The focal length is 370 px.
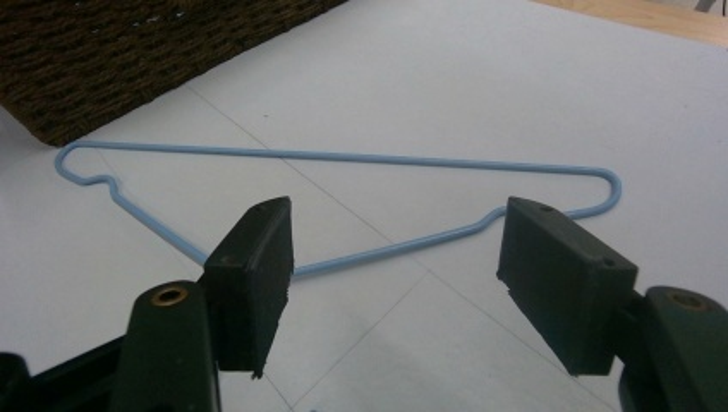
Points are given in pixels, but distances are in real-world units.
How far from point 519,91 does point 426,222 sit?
0.141m

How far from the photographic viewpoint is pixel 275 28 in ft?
1.214

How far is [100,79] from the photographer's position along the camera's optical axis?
0.294 metres

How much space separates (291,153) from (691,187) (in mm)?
243

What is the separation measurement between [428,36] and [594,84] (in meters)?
0.147

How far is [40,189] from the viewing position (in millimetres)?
271

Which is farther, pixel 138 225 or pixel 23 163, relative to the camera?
pixel 23 163

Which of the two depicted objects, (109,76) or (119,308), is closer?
(119,308)

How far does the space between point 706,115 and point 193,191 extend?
1.126ft

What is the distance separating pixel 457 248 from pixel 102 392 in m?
0.170

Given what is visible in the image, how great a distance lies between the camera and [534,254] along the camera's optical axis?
0.285 feet

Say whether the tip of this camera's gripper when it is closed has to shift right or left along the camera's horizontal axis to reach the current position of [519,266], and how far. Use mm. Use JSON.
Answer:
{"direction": "right", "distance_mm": 31}

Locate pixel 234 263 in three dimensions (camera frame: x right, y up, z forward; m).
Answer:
(-0.024, -0.011, 0.070)

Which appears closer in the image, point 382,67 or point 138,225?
point 138,225

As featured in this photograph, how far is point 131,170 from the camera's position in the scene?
27.3cm

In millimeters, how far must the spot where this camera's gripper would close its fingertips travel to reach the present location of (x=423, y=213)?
110

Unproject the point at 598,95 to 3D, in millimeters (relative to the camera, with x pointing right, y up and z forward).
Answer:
(170, 79, 267)

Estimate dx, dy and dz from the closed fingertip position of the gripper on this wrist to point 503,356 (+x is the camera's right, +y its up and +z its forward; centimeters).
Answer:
(5.3, -6.0, 5.2)

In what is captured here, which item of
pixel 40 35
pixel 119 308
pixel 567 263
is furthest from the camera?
pixel 40 35

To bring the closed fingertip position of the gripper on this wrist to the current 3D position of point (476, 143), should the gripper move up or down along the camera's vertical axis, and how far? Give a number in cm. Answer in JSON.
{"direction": "up", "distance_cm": 4.8}

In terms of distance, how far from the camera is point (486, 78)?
29.5 centimetres

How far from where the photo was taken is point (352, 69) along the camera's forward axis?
0.325 m

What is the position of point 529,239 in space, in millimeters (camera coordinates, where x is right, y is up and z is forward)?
(40, -8, 89)

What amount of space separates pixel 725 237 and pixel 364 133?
21.1 centimetres

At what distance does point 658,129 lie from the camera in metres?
0.240

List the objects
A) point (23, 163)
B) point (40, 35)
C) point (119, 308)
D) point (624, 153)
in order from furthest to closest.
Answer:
1. point (23, 163)
2. point (40, 35)
3. point (624, 153)
4. point (119, 308)

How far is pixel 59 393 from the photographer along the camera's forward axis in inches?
2.35
